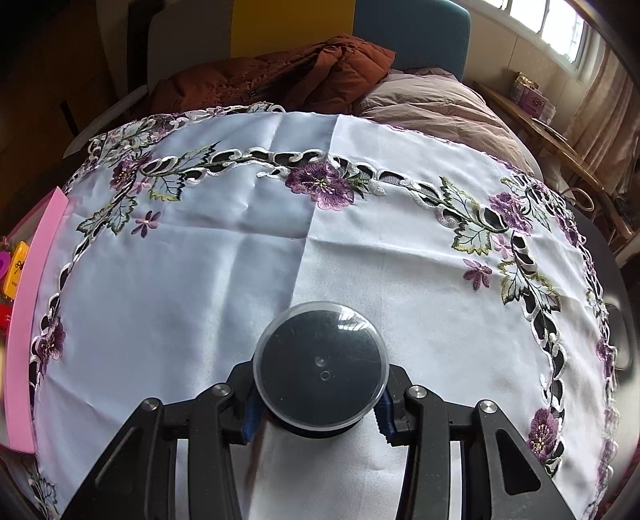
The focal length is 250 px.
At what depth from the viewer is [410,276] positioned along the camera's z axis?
0.160 metres

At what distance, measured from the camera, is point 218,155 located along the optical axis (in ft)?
0.693

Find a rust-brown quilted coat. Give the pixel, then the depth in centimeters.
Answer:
(280, 80), 39.7 centimeters

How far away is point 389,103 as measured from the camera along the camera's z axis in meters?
0.371

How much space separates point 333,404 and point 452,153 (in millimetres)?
312

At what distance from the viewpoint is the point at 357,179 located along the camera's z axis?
20.3cm

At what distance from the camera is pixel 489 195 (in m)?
0.216

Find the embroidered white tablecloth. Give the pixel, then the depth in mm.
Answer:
(224, 280), 149 mm

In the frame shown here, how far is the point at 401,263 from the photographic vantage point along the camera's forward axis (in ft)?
0.538

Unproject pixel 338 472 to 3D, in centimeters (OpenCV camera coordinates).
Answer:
(1.1, 10.0, 9.9)

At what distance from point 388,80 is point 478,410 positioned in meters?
0.622

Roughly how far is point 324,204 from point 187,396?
0.163 metres

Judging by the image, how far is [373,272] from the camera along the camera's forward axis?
0.159 metres

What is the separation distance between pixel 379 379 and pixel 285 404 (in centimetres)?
3.2

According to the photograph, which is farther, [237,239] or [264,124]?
[264,124]

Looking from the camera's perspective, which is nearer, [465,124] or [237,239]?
[237,239]

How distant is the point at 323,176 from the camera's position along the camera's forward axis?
0.661ft

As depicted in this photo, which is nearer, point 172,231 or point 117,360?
point 117,360

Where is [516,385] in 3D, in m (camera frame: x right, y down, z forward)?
(0.143, 0.076, 0.122)

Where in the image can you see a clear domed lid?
[320, 362]
